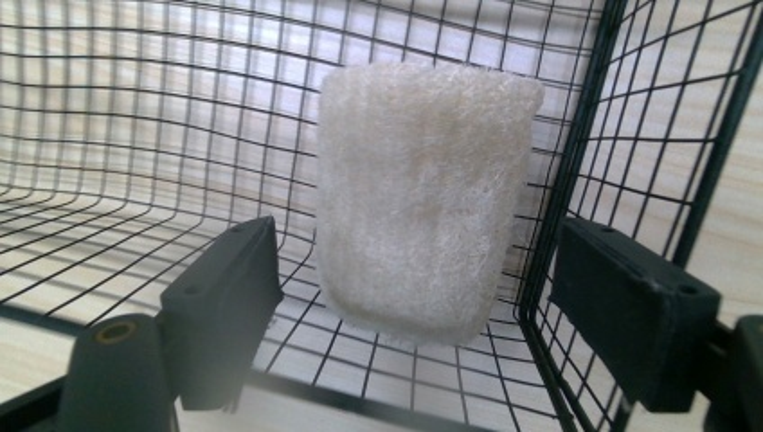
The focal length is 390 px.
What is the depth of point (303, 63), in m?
0.162
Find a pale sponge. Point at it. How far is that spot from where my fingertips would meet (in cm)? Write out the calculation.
Where the fingertips would meet: at (411, 238), depth ≈ 11.2 cm
Pale sponge: at (425, 126), depth ≈ 9.5 cm
Ahead = object depth - fingertip depth = 9.5 - 11.2 = -1.7 cm
Right of the fingertips ≈ 0.2 cm
Down from the fingertips ≈ -2.8 cm
Straight-line distance = √(ahead² + right² + down²) = √((-1.7)² + 0.2² + (-2.8)²) = 3.3 cm
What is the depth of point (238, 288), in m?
0.075
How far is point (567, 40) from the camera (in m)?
0.145
